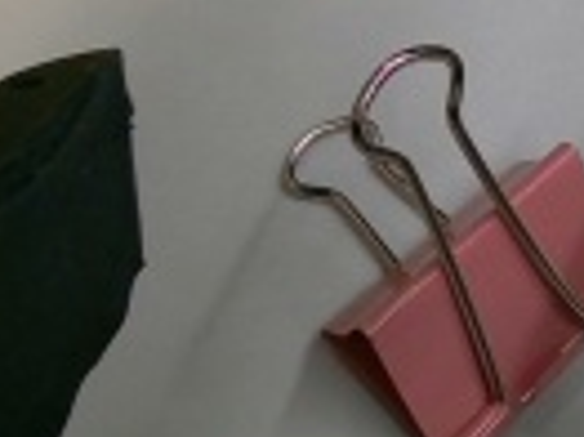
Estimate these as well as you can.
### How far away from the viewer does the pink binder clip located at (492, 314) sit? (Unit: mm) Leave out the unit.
135

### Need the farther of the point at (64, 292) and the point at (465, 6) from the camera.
point at (465, 6)

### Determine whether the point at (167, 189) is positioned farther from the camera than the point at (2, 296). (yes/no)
yes

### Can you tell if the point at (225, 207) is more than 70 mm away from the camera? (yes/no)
yes

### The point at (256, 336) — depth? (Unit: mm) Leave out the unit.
149

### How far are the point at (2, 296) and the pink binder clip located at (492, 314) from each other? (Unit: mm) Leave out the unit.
76

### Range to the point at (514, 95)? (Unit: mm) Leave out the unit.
166

